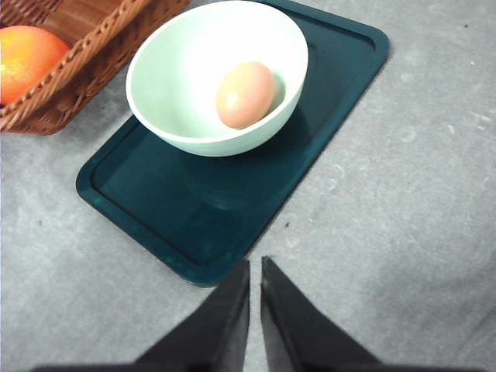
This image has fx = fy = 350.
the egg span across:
4.1 centimeters.
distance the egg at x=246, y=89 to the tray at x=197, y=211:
9.9 centimeters.
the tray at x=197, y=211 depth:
27.1 centimeters.
